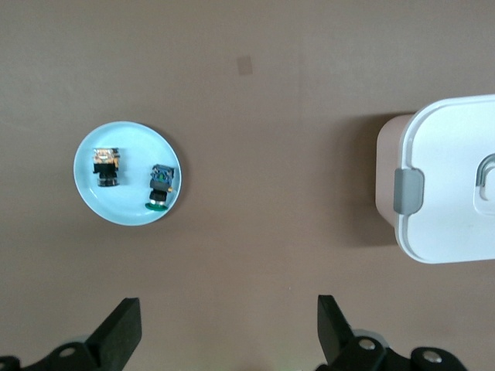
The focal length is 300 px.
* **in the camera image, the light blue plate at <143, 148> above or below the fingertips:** Above.
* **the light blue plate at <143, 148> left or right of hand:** Left.
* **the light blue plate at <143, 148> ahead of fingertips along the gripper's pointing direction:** 37.7 centimetres.
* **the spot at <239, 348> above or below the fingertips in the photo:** Below.
